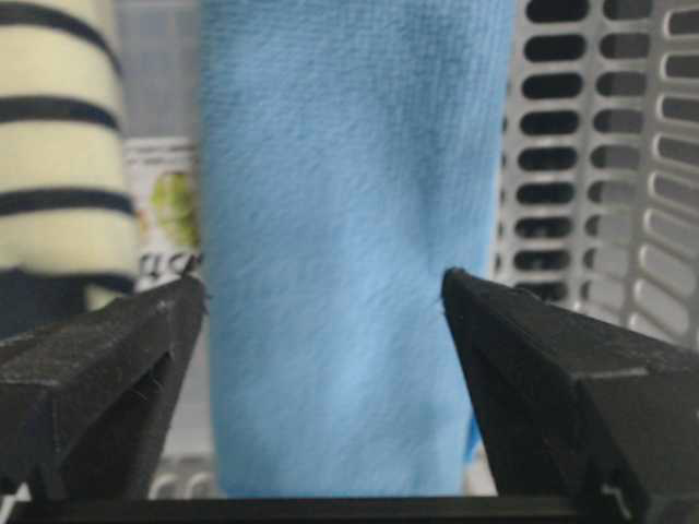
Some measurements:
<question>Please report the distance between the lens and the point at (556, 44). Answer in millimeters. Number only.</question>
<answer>273</answer>
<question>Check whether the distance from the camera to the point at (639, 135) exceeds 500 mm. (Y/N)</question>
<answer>N</answer>
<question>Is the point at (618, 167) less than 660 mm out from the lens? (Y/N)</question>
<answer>Y</answer>
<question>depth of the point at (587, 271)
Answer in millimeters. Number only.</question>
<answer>299</answer>
